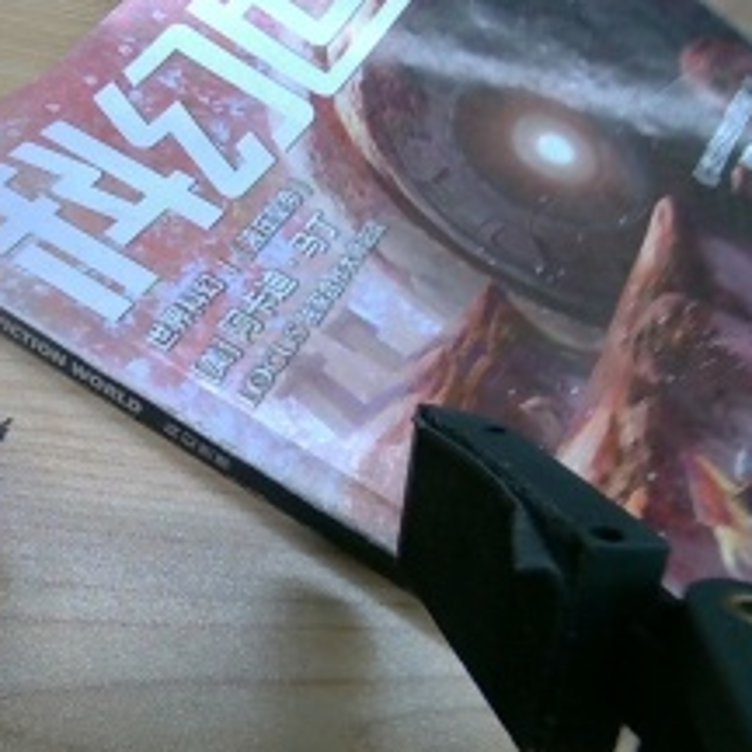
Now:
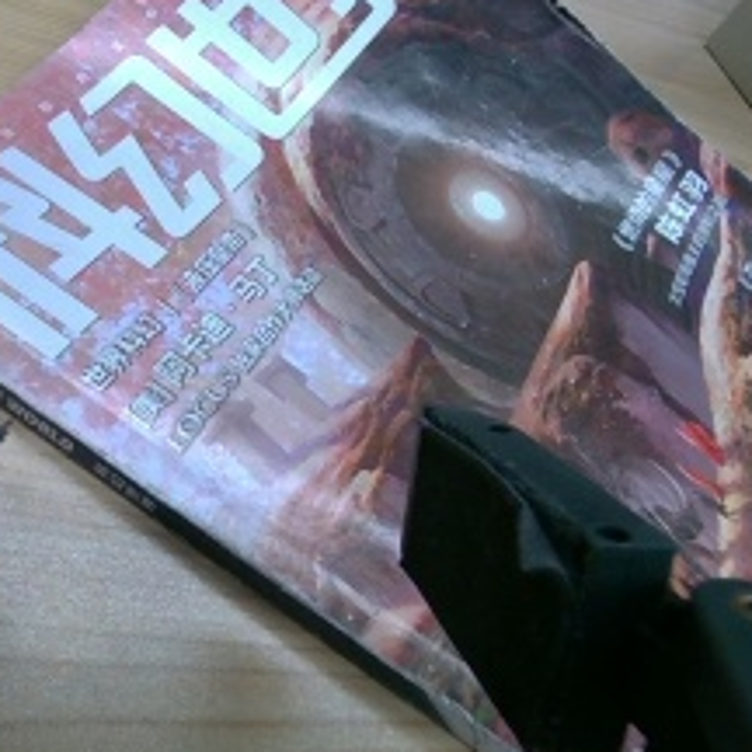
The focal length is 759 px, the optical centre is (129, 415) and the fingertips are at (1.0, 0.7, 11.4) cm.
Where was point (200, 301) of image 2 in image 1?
[260, 258]
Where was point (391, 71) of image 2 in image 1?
[442, 19]
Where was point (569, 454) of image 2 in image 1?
[665, 396]
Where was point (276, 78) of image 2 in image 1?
[322, 35]
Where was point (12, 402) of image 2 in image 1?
[76, 366]
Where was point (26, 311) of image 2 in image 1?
[84, 276]
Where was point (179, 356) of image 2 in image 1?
[243, 313]
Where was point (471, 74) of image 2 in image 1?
[528, 16]
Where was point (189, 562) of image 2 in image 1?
[269, 519]
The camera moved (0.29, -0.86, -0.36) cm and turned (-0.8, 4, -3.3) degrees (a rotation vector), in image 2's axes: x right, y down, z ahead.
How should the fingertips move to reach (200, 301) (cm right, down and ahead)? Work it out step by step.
Match in image 1: (260, 258)
Lens distortion: small
Without the rotation = (260, 258) rotated by (0.8, -4, 3.3) degrees = (215, 255)
Shift in y = 255 − 301 = -46 px
Pixels from centre = 255 − 415 = -160 px
Depth = (focal length × move down − pixels from centre × move ahead) ÷ shift = (759 × (-0.86) − (-160) × (-0.36)) ÷ (-46) = (-652.74 − 57.6) ÷ (-46) = -710.34 ÷ (-46) = 15.4 cm
Right of the camera = (x − centre x) × depth ÷ focal length = (200 − 129) × 15.4 ÷ 759 = 1.4 cm
Down from the camera = (y − centre y) × depth ÷ focal length = (301 − 415) × 15.4 ÷ 759 = -2.3 cm
Offset = (right, down, depth) − fingertips = (1.4, -2.3, 15.4) − (1.0, 0.7, 11.4) = (0.4, -3.0, 4.0) cm
Would the fingertips close on that exact spot? no
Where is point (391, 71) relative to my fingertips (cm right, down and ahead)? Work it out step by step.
Match in image 1: (442, 19)
Lens distortion: small
Without the rotation = (442, 19) rotated by (0.8, -4, 3.3) degrees = (406, 33)
Shift in y = 33 − 71 = -38 px
Pixels from centre = 33 − 415 = -382 px
Depth = (focal length × move down − pixels from centre × move ahead) ÷ shift = (759 × (-0.86) − (-382) × (-0.36)) ÷ (-38) = (-652.74 − 137.52) ÷ (-38) = -790.26 ÷ (-38) = 20.8 cm
Right of the camera = (x − centre x) × depth ÷ focal length = (391 − 129) × 20.8 ÷ 759 = 7.2 cm
Down from the camera = (y − centre y) × depth ÷ focal length = (71 − 415) × 20.8 ÷ 759 = -9.4 cm
Offset = (right, down, depth) − fingertips = (7.2, -9.4, 20.8) − (1.0, 0.7, 11.4) = (6.2, -10.1, 9.4) cm
Would the fingertips close on that exact spot? no
